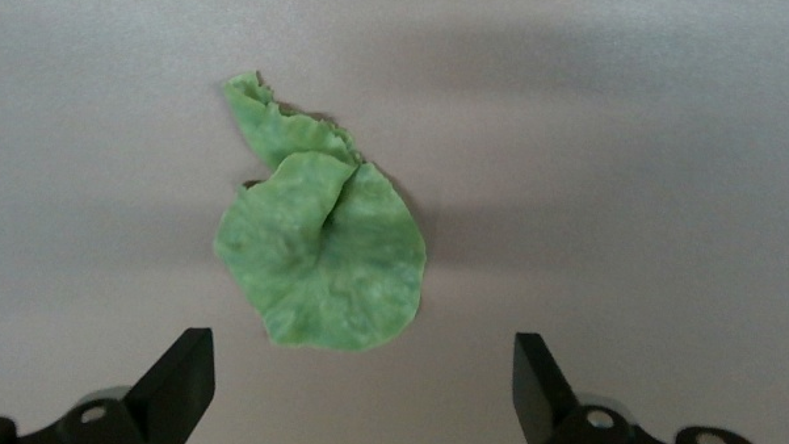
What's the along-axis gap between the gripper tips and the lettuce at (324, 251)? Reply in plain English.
In the pointing direction, the distance still to close between the jaws and the lettuce at (324, 251) is 95 mm.
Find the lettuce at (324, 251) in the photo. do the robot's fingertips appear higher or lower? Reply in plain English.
The robot's fingertips are lower in the photo.
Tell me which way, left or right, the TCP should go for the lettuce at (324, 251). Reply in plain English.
To center on the lettuce at (324, 251), the arm must translate left.
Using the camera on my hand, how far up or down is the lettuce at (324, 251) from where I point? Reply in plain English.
In the eye-in-hand camera, the up/down gap between the gripper's aim and the lettuce at (324, 251) is 10 mm up.
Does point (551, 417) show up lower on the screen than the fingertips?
Yes.
